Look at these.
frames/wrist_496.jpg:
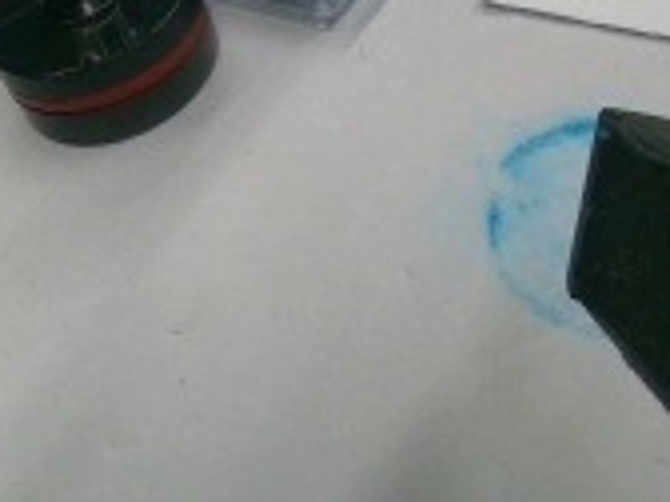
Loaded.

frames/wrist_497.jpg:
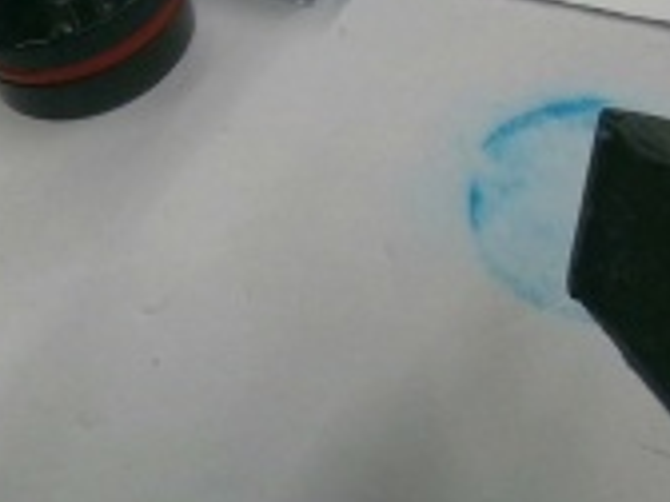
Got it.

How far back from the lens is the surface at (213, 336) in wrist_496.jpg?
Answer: 163 mm
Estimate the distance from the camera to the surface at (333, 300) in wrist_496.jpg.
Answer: 163 mm
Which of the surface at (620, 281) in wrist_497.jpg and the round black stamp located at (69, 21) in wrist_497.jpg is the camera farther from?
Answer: the round black stamp located at (69, 21) in wrist_497.jpg
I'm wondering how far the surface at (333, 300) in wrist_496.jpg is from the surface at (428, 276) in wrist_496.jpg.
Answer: 18 mm
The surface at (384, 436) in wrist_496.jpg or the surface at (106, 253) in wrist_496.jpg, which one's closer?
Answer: the surface at (384, 436) in wrist_496.jpg
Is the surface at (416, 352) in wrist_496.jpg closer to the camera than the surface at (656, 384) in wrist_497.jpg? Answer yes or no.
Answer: no
